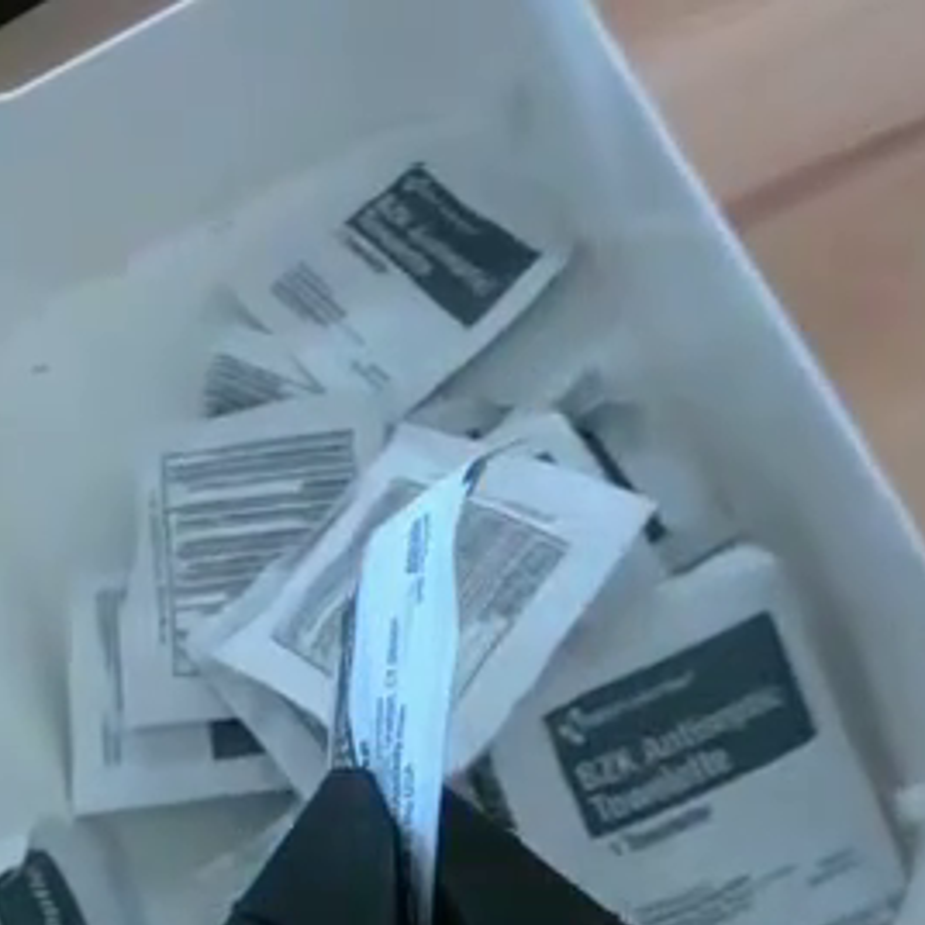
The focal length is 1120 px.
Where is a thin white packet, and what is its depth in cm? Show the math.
Position in the image: (388, 291)
Edges: (301, 361), (519, 176)
Apparent size = sqrt((519 - 301)^2 + (361 - 176)^2) = 286 px
Actual size: about 5.5 cm
Distance from the camera = focal length * actual size / apparent size = 1120 * 5.5 / 286 = 21.5 cm
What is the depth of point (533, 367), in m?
0.204
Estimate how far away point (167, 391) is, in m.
0.224
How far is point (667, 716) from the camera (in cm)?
16.5
